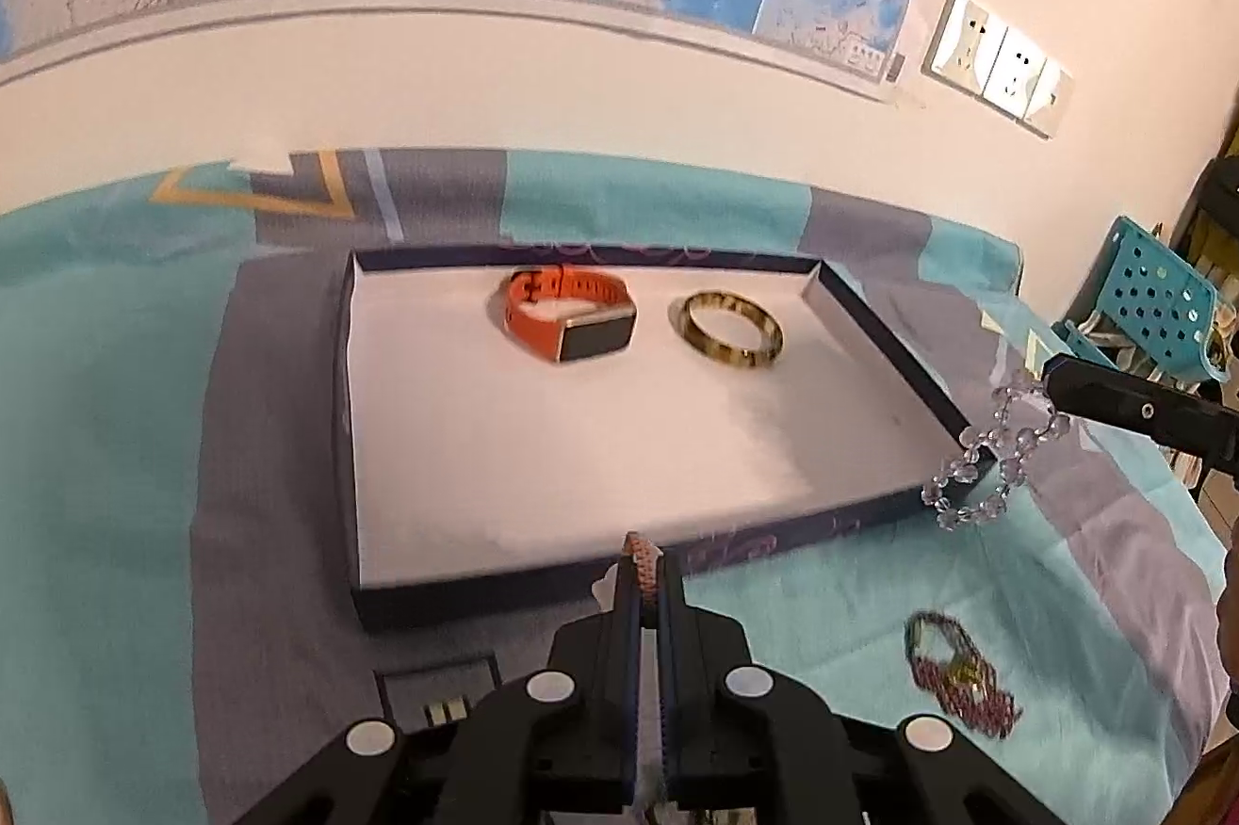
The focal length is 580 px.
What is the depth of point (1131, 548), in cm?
28.8
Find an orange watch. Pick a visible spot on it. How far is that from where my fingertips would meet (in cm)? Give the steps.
Where the fingertips would meet: at (641, 573), depth ≈ 13.1 cm
Orange watch: at (597, 331), depth ≈ 27.1 cm
Forward = object depth - fingertip depth = 27.1 - 13.1 = 14.0 cm
Right of the fingertips ≈ -2.1 cm
Down from the fingertips ≈ -7.8 cm
Total distance = √(forward² + right² + down²) = √(14.0² + (-2.1)² + (-7.8)²) = 16.2 cm
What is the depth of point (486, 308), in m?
0.289
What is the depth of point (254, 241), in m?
0.303
